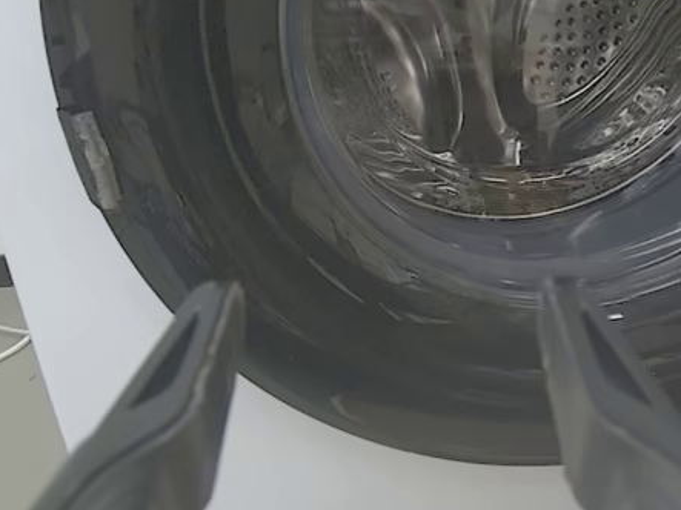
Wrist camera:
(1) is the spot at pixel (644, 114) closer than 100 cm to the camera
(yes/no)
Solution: yes
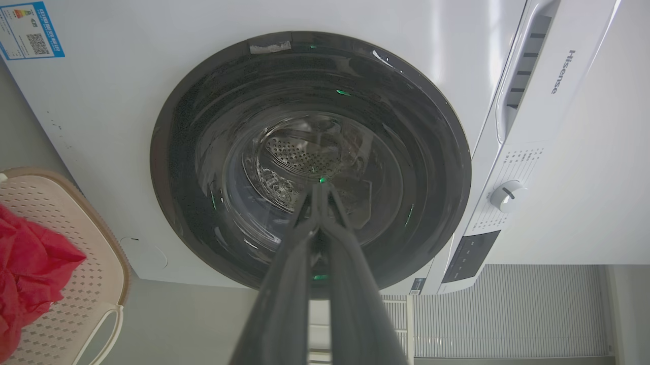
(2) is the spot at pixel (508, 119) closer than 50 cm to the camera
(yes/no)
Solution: yes
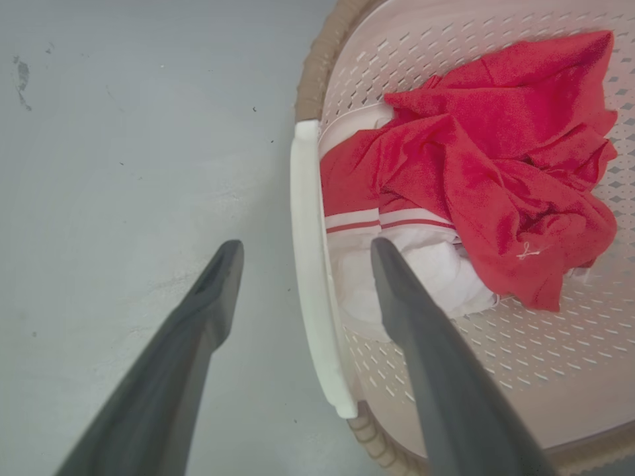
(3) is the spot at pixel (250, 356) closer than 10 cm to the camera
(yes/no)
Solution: no
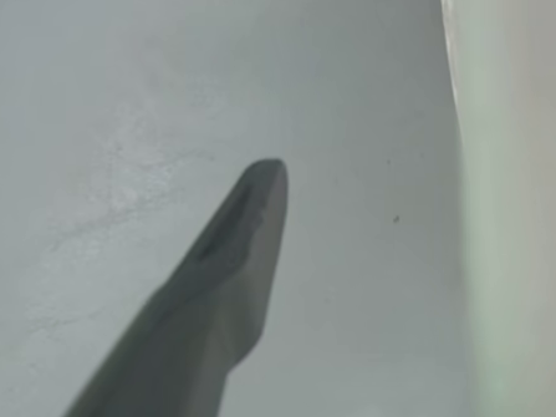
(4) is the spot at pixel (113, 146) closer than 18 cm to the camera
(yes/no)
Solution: no
